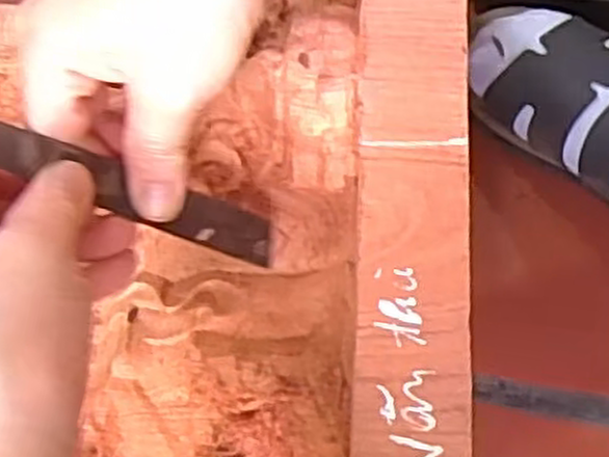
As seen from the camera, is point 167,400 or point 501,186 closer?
point 167,400

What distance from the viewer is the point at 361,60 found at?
1.030 ft

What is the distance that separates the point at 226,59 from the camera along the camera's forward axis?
258mm

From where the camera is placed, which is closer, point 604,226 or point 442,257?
point 442,257

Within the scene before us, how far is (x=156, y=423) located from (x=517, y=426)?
240mm

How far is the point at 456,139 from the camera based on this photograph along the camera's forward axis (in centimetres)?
29.8

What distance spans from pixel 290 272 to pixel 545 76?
9.51 inches

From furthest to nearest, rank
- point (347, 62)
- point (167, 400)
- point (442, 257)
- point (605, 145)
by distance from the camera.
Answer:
point (605, 145), point (167, 400), point (347, 62), point (442, 257)

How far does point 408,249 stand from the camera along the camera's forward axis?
0.943ft

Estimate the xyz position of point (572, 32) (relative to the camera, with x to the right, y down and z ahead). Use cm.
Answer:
(16.6, -12.1, 51.1)

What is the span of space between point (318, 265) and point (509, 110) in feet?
0.743

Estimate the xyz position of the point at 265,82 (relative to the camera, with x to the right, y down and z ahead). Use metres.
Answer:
(-0.016, -0.059, 0.330)

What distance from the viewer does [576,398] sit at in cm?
49.7

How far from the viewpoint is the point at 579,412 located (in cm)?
49.4

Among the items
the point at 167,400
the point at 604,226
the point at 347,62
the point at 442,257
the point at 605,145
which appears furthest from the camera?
the point at 604,226

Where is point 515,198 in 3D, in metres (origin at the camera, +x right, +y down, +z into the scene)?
(0.137, -0.019, 0.532)

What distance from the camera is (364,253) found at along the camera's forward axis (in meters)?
0.290

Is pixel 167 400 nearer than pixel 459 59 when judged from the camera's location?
No

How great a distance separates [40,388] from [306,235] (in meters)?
0.162

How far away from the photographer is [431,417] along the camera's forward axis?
0.884 ft

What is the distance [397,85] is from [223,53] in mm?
79

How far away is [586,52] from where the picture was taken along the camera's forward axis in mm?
501

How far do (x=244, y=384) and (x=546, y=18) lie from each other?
32.9cm
